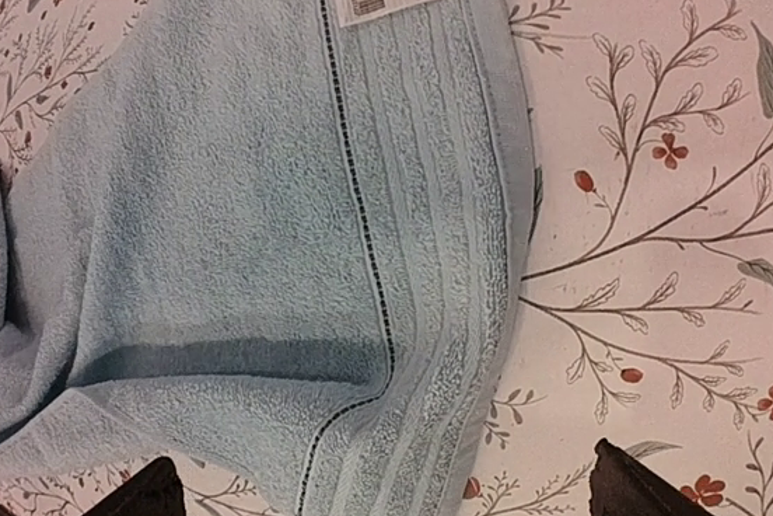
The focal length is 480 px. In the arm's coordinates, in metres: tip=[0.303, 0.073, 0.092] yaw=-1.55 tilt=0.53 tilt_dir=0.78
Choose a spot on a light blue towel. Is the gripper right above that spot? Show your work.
Light blue towel: pixel (249, 265)
Spot straight below the gripper: (465, 377)
Error right in the picture ≈ -0.095 m
Error up in the picture ≈ 0.037 m
Picture right, in the arm's axes = (cos(yaw), sin(yaw)) = (cos(-1.55), sin(-1.55)) = (0.021, -1.000)
Picture up, in the arm's axes = (-sin(yaw), cos(yaw)) = (1.000, 0.021)
Move = error right × picture right + error up × picture up = -0.095 × (0.021, -1.000) + 0.037 × (1.000, 0.021) = (0.035, 0.096) m
Goal = tip + move = (0.303, 0.073) + (0.035, 0.096) = (0.338, 0.169) m
Length of the move = √(0.035² + 0.096²) = 0.102 m
Lined up (within 0.02 m)? 0.102 ≥ 0.02, so no
